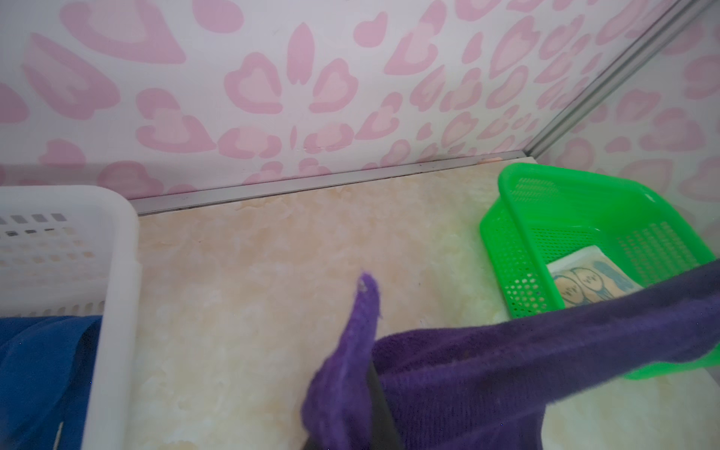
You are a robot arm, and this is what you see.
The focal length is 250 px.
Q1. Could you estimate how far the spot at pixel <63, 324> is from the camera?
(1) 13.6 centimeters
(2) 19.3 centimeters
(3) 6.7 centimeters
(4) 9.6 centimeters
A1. (2) 19.3 centimeters

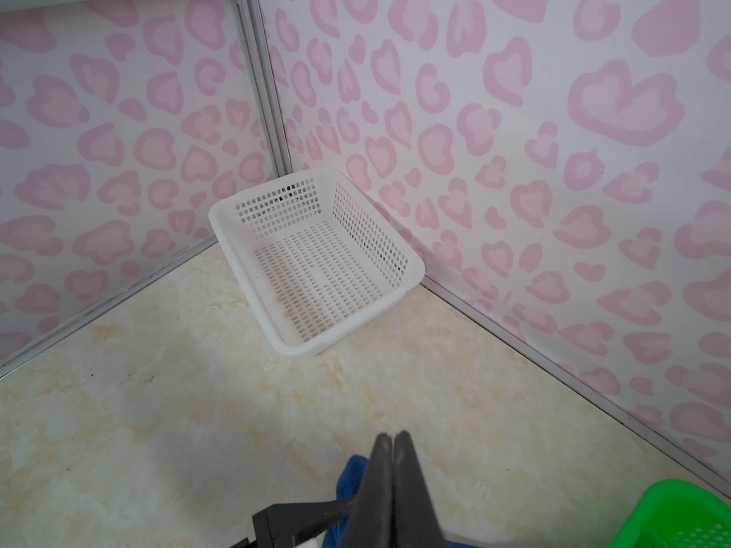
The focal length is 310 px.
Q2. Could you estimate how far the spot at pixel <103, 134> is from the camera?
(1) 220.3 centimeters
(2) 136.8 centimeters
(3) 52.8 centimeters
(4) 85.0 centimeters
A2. (3) 52.8 centimeters

